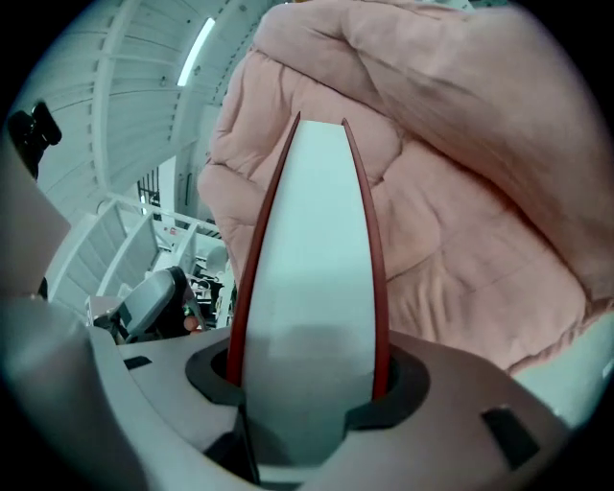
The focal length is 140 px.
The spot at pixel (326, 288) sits 6.5 cm from the camera.
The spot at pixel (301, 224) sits 7.7 cm from the camera.
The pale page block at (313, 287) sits 6.5 cm from the camera.
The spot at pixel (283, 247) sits 7.1 cm from the camera.
